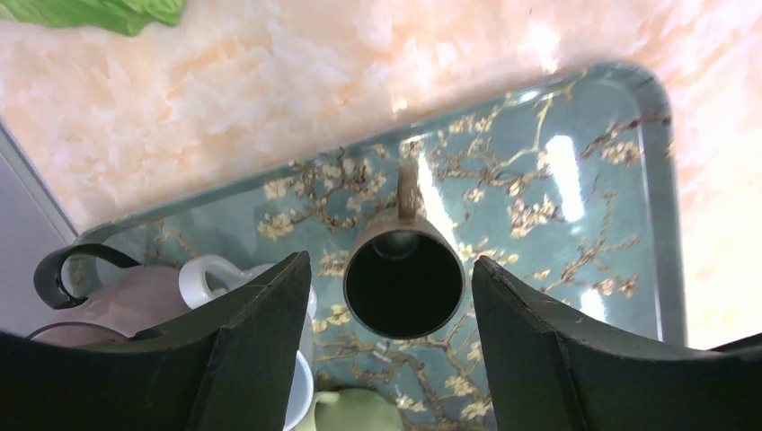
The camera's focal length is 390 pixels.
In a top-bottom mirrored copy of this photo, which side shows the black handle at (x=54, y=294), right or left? left
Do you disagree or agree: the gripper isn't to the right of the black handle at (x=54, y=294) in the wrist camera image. disagree
